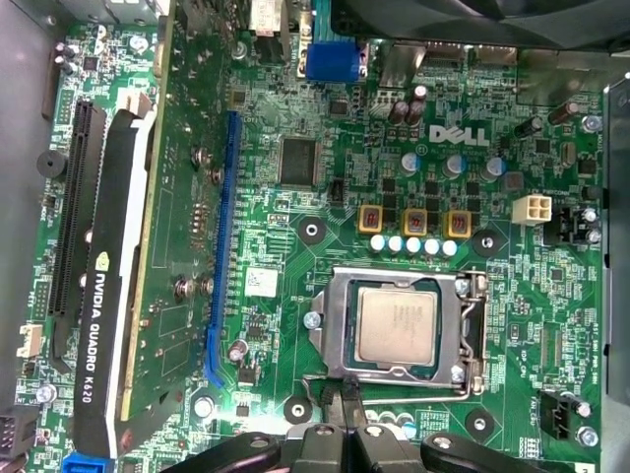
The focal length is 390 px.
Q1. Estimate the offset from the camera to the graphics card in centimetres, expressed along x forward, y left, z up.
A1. (9.5, 5.1, -1.4)

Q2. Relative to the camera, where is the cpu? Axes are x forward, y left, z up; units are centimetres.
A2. (15.8, -3.3, -3.5)

